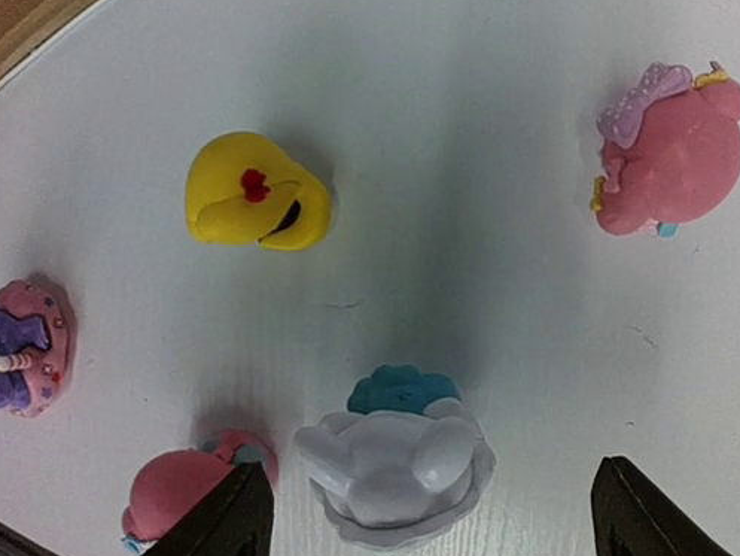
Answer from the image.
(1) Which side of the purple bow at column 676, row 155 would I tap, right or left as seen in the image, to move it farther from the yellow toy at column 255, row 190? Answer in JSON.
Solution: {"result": "left"}
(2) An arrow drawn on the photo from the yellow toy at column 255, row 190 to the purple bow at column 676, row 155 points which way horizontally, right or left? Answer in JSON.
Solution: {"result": "right"}
